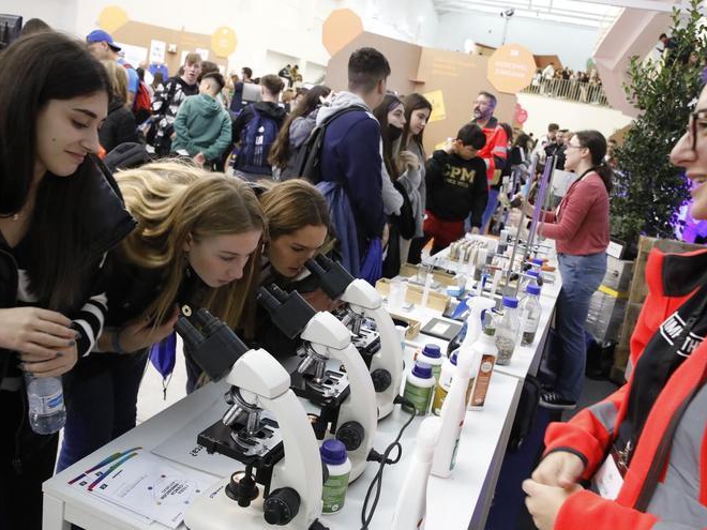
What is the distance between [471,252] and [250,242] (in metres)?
2.10

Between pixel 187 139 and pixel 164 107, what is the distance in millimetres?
1375

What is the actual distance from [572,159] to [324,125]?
154 cm

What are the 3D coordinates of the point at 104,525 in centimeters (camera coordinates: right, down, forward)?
(-47, 49, 109)

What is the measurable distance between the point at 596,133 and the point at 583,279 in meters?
0.88

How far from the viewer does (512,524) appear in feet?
7.26

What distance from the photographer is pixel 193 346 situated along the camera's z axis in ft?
3.24

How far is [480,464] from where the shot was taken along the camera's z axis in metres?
1.38

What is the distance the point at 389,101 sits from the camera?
3.35 m

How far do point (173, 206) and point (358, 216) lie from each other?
4.53ft

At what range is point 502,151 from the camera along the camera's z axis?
573 cm

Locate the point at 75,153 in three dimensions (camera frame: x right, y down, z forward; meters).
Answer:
(-0.58, -0.23, 1.19)

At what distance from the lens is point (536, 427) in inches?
116

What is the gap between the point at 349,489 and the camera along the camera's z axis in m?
1.22

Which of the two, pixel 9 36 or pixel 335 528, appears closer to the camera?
pixel 335 528

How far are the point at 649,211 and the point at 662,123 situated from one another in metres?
0.64

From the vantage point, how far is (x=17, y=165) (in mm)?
1139

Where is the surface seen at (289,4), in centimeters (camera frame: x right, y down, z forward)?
(-155, -637, 1386)

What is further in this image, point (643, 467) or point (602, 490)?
point (602, 490)

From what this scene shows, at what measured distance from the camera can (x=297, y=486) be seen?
102 centimetres

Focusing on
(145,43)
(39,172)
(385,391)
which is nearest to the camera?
(39,172)

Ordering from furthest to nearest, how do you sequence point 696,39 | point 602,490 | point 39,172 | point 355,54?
point 696,39 → point 355,54 → point 39,172 → point 602,490

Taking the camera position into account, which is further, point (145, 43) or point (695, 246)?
point (145, 43)
